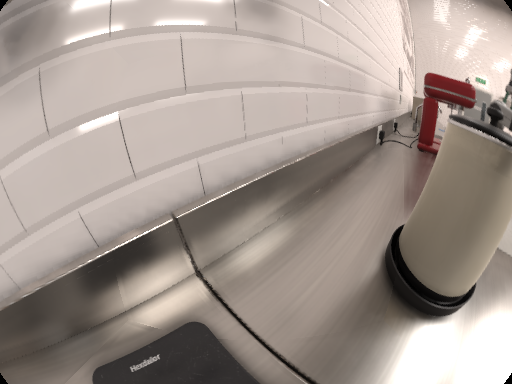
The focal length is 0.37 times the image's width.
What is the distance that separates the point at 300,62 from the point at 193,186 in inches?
10.62

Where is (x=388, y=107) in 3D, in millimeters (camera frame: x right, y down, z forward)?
(770, -491, 833)

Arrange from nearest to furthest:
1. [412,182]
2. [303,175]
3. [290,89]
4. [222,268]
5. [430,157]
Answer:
[222,268] < [290,89] < [303,175] < [412,182] < [430,157]

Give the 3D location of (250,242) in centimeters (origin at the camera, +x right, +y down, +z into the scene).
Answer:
(-0.9, 8.1, 29.6)

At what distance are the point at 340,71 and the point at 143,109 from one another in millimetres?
436

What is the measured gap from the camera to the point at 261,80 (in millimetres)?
232

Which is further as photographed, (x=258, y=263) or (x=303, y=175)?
(x=303, y=175)

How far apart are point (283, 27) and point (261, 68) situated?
0.095 meters

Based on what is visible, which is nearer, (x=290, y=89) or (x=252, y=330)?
(x=252, y=330)

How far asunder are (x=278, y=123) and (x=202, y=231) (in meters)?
0.196

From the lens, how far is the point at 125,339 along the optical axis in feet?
0.466

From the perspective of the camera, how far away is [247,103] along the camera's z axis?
0.231 m

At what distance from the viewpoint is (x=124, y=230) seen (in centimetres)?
17.4

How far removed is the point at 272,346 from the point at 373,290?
14.5 centimetres

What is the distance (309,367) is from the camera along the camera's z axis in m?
0.125

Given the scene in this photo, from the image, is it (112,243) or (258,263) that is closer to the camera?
(112,243)

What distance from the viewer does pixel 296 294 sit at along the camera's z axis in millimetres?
207

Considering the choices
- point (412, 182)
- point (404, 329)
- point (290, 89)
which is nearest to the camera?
point (404, 329)

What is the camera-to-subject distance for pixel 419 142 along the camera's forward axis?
679 millimetres

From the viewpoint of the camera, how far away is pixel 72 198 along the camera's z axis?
0.123 meters

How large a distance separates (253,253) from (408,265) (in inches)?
8.79

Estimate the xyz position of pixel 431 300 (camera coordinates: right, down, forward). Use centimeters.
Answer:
(22.2, 13.7, 13.6)

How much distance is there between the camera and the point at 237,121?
0.232 metres
